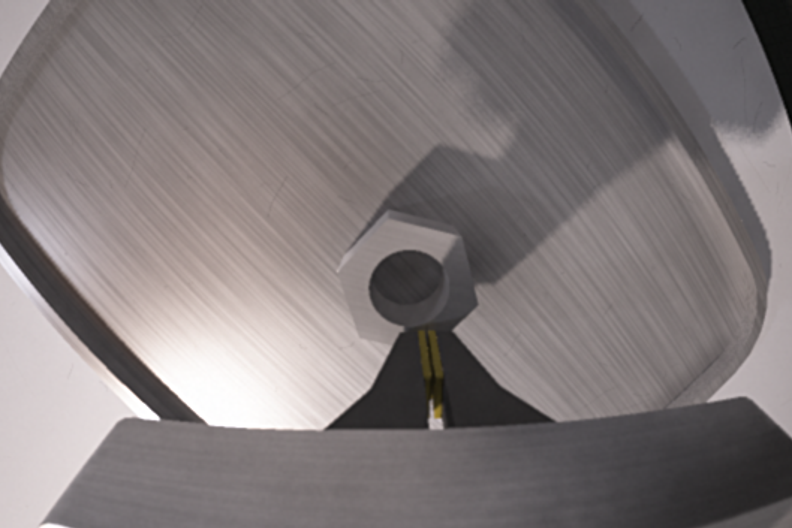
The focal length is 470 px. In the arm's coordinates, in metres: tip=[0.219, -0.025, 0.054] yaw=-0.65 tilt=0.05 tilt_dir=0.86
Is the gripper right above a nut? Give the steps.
Nut: at (418, 316)
Spot straight below the gripper: (425, 349)
Error right in the image ~ -0.002 m
Error up in the image ~ 0.008 m
Image right, in the arm's axes = (cos(yaw), sin(yaw)) = (cos(-0.65), sin(-0.65)) = (0.796, -0.605)
Image up, in the arm's axes = (-sin(yaw), cos(yaw)) = (0.605, 0.796)
Move = error right * image right + error up * image up = -0.002 * (0.796, -0.605) + 0.008 * (0.605, 0.796) = (0.003, 0.008) m
New position = tip + move = (0.219, -0.025) + (0.003, 0.008) = (0.222, -0.017) m
Length of the move = sqrt(0.003**2 + 0.008**2) = 0.009 m
Lined up (within 0.02 m)? 0.009 < 0.02, so yes
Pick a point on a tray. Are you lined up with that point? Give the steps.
Tray: at (294, 147)
Spot straight below the gripper: (425, 349)
Error right in the image ~ -0.043 m
Error up in the image ~ 0.063 m
Image right, in the arm's axes = (cos(yaw), sin(yaw)) = (cos(-0.65), sin(-0.65)) = (0.796, -0.605)
Image up, in the arm's axes = (-sin(yaw), cos(yaw)) = (0.605, 0.796)
Move = error right * image right + error up * image up = -0.043 * (0.796, -0.605) + 0.063 * (0.605, 0.796) = (0.004, 0.076) m
New position = tip + move = (0.219, -0.025) + (0.004, 0.076) = (0.223, 0.051) m
Length of the move = sqrt(0.004**2 + 0.076**2) = 0.076 m
Lined up (within 0.02 m)? 0.076 >= 0.02, so no
